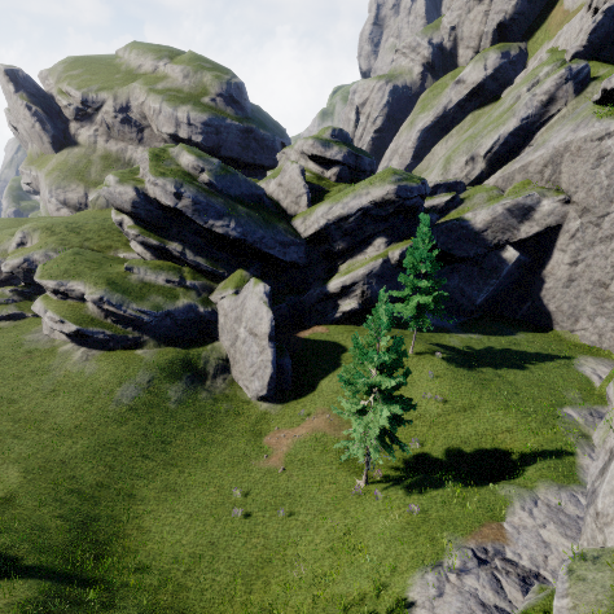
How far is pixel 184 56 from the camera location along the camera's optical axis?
63464 mm

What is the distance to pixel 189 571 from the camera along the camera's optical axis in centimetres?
1890

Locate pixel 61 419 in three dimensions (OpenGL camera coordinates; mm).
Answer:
(-16095, -7402, -26994)

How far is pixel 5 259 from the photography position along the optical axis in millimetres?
43452

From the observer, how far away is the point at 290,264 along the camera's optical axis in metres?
37.9

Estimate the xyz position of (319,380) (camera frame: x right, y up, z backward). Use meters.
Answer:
(0.97, -5.81, -32.30)

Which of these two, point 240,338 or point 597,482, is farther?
point 240,338

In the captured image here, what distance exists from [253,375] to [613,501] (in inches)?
941

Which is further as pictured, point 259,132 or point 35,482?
point 259,132

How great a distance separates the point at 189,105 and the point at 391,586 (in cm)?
5789

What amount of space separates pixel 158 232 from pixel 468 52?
61.0m

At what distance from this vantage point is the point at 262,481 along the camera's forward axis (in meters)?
24.3

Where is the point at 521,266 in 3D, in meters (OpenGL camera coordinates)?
(20.73, 3.86, -40.12)

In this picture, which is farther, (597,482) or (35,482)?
(35,482)

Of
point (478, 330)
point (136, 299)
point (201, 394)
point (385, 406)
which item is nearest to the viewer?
point (385, 406)

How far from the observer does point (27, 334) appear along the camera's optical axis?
116 feet

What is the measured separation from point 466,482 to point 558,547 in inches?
199

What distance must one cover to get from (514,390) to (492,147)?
101ft

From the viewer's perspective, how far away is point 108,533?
20833 millimetres

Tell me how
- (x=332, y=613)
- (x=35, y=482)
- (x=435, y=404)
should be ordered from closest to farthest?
1. (x=332, y=613)
2. (x=35, y=482)
3. (x=435, y=404)

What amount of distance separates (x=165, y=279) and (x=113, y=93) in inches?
1499

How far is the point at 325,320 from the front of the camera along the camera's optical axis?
38.9m

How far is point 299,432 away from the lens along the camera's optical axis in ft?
91.8
